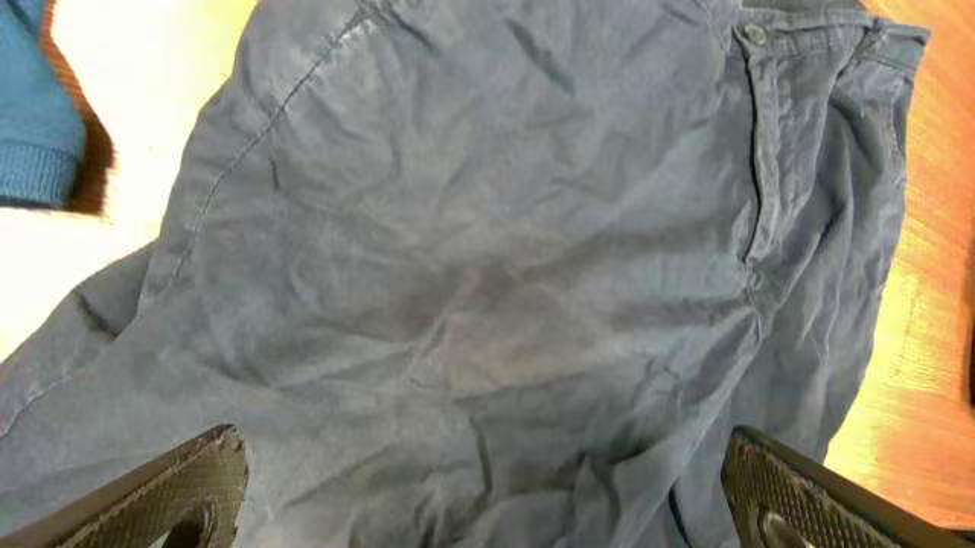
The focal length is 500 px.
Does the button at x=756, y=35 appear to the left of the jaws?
Nope
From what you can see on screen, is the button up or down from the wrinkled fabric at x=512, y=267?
Up
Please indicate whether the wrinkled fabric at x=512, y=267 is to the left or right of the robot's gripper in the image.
Right
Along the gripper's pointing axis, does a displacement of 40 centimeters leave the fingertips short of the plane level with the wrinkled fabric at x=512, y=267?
Nope
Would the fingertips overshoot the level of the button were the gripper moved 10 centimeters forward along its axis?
Nope
